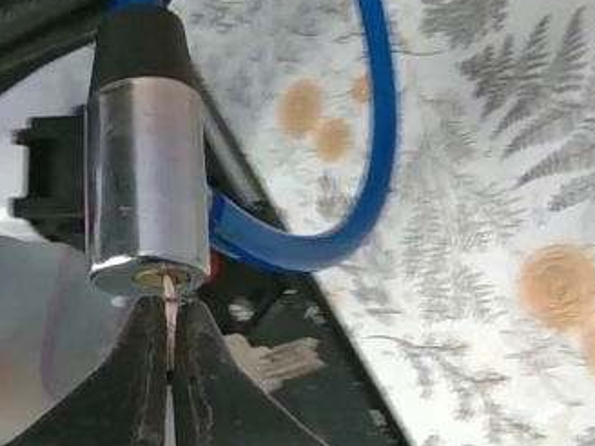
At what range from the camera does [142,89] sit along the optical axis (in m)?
0.153

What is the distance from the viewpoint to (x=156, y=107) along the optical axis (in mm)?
151

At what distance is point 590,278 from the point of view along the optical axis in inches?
15.26

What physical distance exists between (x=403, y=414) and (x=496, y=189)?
0.428 feet

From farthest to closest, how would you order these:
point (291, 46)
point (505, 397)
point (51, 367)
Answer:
point (51, 367)
point (291, 46)
point (505, 397)

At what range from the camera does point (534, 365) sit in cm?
39.8

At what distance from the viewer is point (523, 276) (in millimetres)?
409

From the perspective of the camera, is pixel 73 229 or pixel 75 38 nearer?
pixel 75 38

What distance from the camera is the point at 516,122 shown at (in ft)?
1.401

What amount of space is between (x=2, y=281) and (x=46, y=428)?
0.769m

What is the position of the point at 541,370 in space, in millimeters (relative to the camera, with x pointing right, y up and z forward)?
(114, -70, 396)

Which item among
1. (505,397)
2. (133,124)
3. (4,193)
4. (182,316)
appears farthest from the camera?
(4,193)

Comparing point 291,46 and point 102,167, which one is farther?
point 291,46

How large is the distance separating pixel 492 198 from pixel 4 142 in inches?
11.22

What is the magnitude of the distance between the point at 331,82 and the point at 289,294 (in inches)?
5.56

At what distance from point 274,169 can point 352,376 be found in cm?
15.4

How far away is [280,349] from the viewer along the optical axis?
0.509 meters

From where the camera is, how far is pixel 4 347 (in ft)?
2.512

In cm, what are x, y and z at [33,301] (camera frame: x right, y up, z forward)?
(-25.9, -7.8, 74.2)

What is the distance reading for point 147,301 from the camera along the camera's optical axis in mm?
131

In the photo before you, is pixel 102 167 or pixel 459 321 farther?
pixel 459 321

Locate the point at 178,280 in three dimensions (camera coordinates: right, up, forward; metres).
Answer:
(-0.023, -0.011, 0.148)
